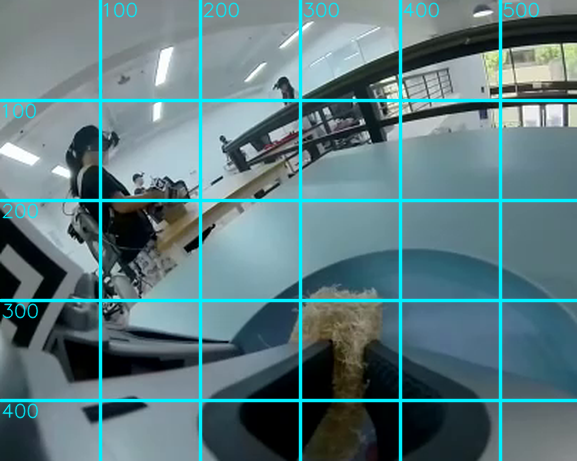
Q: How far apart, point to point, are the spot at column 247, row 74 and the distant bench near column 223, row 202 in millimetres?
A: 6034 mm
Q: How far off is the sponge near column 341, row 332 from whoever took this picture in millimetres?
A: 102 mm
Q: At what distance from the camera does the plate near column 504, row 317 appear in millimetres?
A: 83 mm
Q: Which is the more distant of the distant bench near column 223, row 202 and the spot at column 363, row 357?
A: The distant bench near column 223, row 202
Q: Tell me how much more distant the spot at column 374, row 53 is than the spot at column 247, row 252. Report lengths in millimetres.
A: 3329 mm
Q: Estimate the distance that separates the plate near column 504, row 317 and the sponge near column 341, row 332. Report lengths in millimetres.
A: 107 mm
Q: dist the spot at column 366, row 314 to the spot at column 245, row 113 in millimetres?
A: 6804 mm
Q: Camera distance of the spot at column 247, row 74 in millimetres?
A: 5346 mm
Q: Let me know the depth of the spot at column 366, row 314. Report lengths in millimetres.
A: 103 mm
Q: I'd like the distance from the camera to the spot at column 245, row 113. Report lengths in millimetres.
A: 5843 mm
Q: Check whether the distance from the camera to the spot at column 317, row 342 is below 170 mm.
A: Yep
